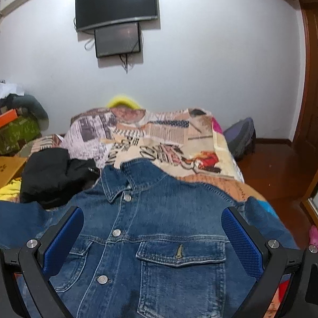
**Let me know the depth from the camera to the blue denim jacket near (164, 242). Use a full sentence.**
The distance from the camera to the blue denim jacket near (164, 242) is 23.0 centimeters.

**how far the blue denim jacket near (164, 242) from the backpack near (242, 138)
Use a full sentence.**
Measured point to point, the blue denim jacket near (164, 242) and the backpack near (242, 138) are 137.4 centimeters apart.

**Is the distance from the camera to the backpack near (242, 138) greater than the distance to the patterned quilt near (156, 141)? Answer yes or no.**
yes

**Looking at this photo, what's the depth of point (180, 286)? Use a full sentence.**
The depth of point (180, 286) is 16.7 centimeters.

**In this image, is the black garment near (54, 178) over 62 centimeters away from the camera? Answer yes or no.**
no

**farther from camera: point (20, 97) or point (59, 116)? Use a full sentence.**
Seen from the camera, of point (20, 97) and point (59, 116) the further one is point (59, 116).

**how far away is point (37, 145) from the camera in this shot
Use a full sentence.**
The distance from the camera to point (37, 145) comes out to 93.7 centimeters.

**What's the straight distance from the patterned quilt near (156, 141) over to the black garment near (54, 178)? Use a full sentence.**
Measured point to point, the patterned quilt near (156, 141) and the black garment near (54, 178) are 44.0 centimeters apart.

